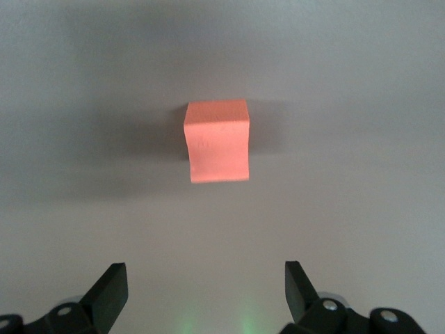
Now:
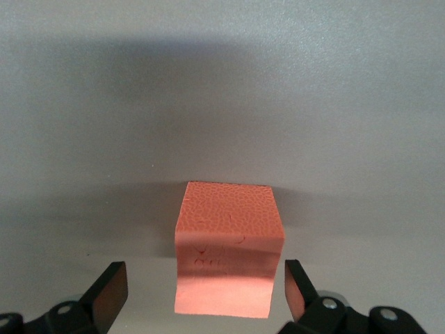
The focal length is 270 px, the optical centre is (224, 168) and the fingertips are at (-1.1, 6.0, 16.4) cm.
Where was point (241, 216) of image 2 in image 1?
[224, 114]
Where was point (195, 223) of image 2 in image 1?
[195, 120]
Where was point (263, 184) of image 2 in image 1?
[240, 97]
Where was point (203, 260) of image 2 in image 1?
[202, 143]
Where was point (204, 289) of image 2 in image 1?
[206, 163]
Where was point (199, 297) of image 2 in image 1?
[204, 169]
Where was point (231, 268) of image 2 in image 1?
[220, 146]
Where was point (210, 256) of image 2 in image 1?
[206, 140]
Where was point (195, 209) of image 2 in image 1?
[194, 115]
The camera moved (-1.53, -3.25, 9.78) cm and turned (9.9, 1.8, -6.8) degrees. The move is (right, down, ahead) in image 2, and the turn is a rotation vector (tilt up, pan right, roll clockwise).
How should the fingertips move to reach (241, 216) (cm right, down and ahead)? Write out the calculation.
Same point in image 1: (224, 114)
Lens distortion: small
With the camera's turn undone = (224, 114) rotated by (-9.9, -1.8, 6.8) degrees = (219, 161)
Shift in y = 161 - 216 = -55 px
Pixels from centre = 161 - 168 = -7 px
Depth = (focal length × move down - pixels from centre × move ahead) / shift = (270 × (-3.25) - (-7) × 9.78) / (-55) = (-877.5 - (-68.46)) / (-55) = -809.04 / (-55) = 14.7 cm
Right of the camera = (x - centre x) × depth / focal length = (241 - 224) × 14.7 / 270 = 0.9 cm
Down from the camera = (y - centre y) × depth / focal length = (216 - 168) × 14.7 / 270 = 2.6 cm
Offset = (right, down, depth) - fingertips = (0.9, 2.6, 14.7) - (-1.1, 6.0, 16.4) = (2.0, -3.4, -1.7) cm
Is that point where the fingertips would close? no
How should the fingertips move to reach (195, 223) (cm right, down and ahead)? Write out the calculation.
Same point in image 1: (195, 120)
Lens distortion: small
With the camera's turn undone = (195, 120) rotated by (-9.9, -1.8, 6.8) degrees = (190, 163)
Shift in y = 163 - 223 = -60 px
Pixels from centre = 163 - 168 = -5 px
Depth = (focal length × move down - pixels from centre × move ahead) / shift = (270 × (-3.25) - (-5) × 9.78) / (-60) = (-877.5 - (-48.9)) / (-60) = -828.6 / (-60) = 13.8 cm
Right of the camera = (x - centre x) × depth / focal length = (195 - 224) × 13.8 / 270 = -1.5 cm
Down from the camera = (y - centre y) × depth / focal length = (223 - 168) × 13.8 / 270 = 2.8 cm
Offset = (right, down, depth) - fingertips = (-1.5, 2.8, 13.8) - (-1.1, 6.0, 16.4) = (-0.4, -3.2, -2.6) cm
Is that point where the fingertips would close? no
